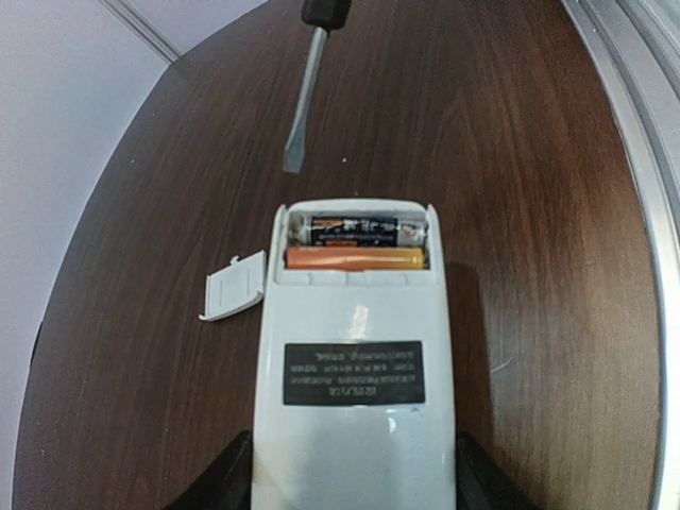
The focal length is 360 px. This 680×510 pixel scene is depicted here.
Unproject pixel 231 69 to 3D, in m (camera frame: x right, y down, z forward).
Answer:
(-0.149, -0.248, 0.390)

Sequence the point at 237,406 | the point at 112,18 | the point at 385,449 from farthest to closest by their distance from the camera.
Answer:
the point at 112,18 → the point at 237,406 → the point at 385,449

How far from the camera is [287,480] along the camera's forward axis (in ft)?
0.254

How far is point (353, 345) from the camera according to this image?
0.309 ft

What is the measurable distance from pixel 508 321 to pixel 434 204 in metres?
0.067

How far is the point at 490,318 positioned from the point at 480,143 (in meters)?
0.090

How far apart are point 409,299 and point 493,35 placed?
20.7cm

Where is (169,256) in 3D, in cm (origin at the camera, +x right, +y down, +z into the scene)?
(-14.6, -0.8, 26.6)

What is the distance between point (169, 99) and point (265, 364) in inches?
22.10

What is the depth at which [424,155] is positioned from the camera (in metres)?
0.180

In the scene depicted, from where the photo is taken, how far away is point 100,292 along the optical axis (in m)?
0.321

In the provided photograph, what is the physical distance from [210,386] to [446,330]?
149 millimetres

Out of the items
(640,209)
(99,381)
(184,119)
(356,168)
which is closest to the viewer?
(640,209)

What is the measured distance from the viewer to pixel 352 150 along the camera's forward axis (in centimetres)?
20.9

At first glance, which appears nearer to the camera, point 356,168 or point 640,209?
point 640,209

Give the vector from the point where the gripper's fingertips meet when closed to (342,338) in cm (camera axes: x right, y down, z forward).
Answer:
(-0.3, -3.3, 0.2)

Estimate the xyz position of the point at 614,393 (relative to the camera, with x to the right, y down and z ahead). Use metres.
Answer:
(0.093, 0.045, 0.096)

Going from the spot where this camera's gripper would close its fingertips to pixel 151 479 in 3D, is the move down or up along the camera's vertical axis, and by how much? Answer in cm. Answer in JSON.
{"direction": "down", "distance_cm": 8.7}

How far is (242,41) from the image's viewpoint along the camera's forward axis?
1.410 ft

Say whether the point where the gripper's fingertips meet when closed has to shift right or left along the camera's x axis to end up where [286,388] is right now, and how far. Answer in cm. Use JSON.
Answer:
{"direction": "left", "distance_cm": 1.7}

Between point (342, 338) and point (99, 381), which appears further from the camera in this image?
point (99, 381)

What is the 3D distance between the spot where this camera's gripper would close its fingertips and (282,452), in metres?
0.022

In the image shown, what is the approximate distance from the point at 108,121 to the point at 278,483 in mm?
737

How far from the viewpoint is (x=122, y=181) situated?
0.429m

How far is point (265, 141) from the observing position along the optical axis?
263 mm

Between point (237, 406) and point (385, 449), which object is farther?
point (237, 406)

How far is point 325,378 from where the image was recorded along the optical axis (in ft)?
0.295
